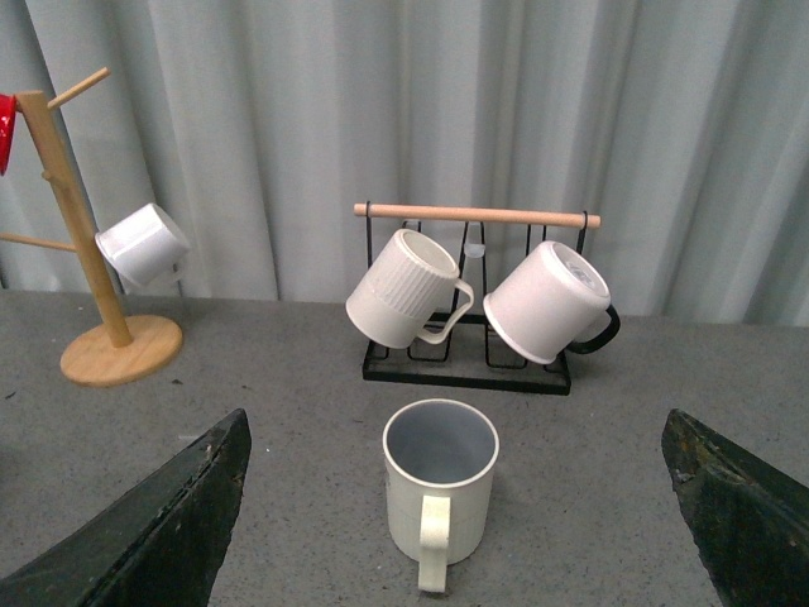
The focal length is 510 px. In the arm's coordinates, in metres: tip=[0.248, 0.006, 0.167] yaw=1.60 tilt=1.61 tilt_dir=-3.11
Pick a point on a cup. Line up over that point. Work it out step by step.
Cup: pixel (441, 486)
Spot straight below the gripper: below the image
Offset right in the image ≈ 0.008 m
Offset up in the image ≈ 0.152 m
Image right, in the arm's axes = (cos(yaw), sin(yaw)) = (cos(1.60), sin(1.60)) = (-0.029, 1.000)
Image up, in the arm's axes = (-sin(yaw), cos(yaw)) = (-1.000, -0.029)
Move = offset right × image right + offset up × image up = 0.008 × (-0.029, 1.000) + 0.152 × (-1.000, -0.029) = (-0.152, 0.004) m
New position = tip + move = (0.248, 0.006) + (-0.152, 0.004) = (0.096, 0.010) m
Length of the move = √((-0.152)² + 0.004²) = 0.152 m
Lined up already (within 0.02 m)? 0.152 ≥ 0.02, so no
